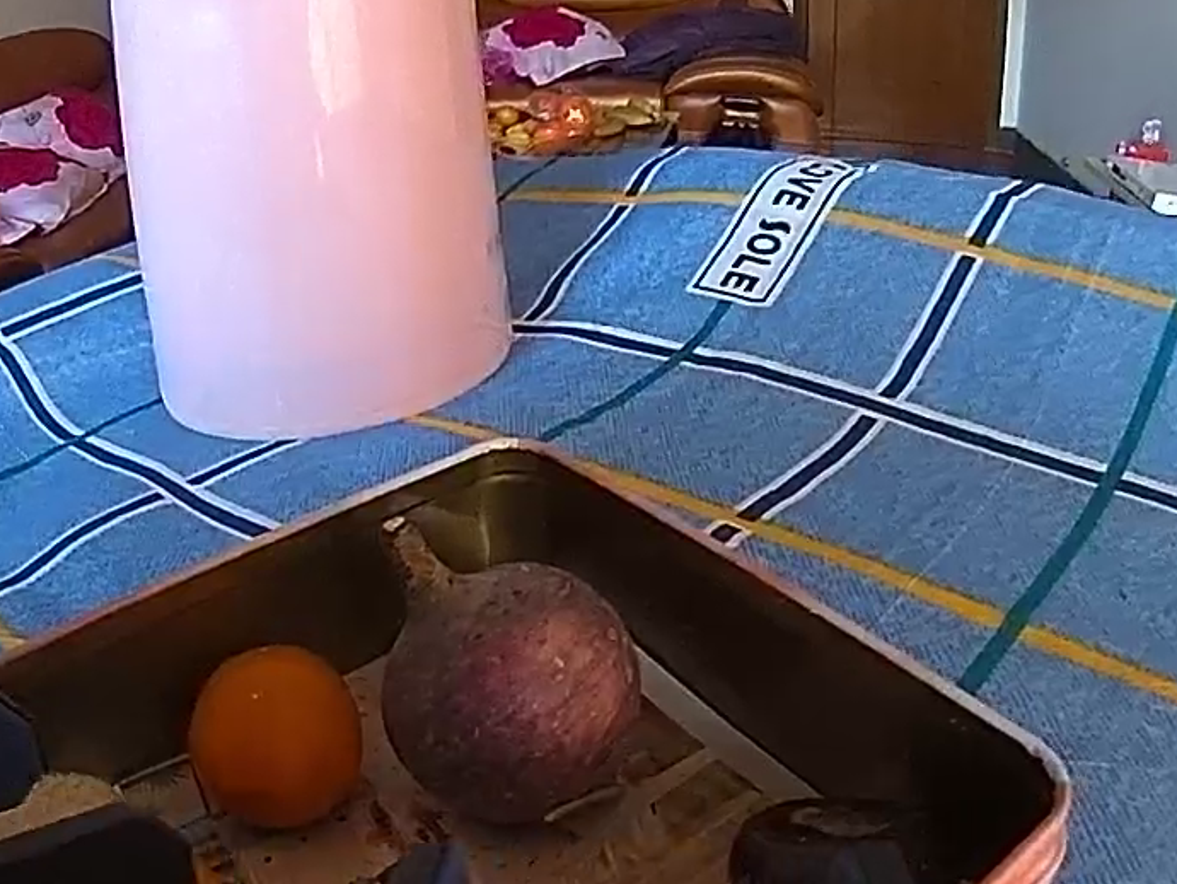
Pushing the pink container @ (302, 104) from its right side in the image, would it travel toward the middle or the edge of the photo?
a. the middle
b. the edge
b
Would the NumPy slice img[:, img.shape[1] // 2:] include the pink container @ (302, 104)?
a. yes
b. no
b
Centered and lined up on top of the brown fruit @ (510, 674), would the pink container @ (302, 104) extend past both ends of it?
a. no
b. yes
b
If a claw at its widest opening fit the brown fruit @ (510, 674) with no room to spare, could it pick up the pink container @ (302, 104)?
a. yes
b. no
b
